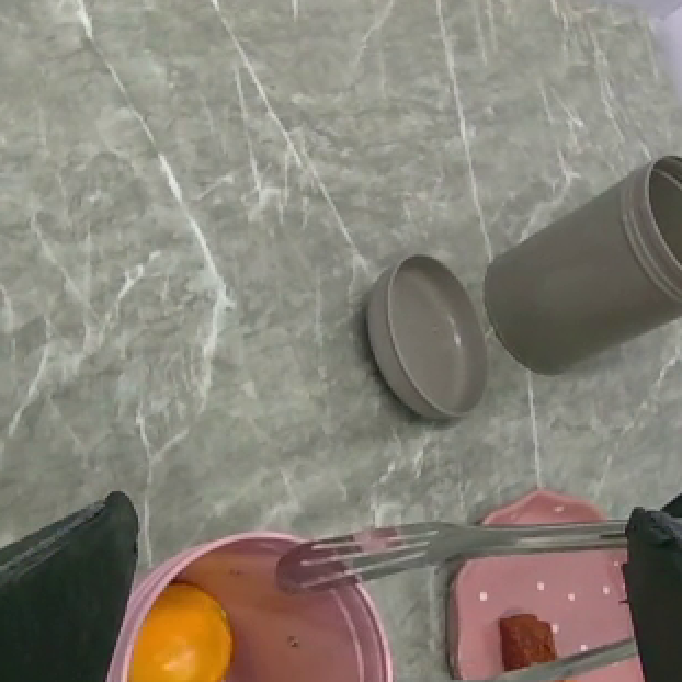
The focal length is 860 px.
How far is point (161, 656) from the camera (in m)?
0.345
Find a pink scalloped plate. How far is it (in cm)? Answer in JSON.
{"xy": [573, 590], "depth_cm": 60.5}
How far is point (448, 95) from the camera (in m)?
0.695
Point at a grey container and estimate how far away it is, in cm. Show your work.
Location: (645, 253)
Endpoints: (581, 209), (642, 331)
Size in the image = sqrt((642 - 581)^2 + (331 - 209)^2) = 136 px
True size ≈ 9.3 cm
Depth = focal length * true size / size in the image = 860 * 9.3 / 136 = 58.8 cm
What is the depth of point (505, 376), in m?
0.640
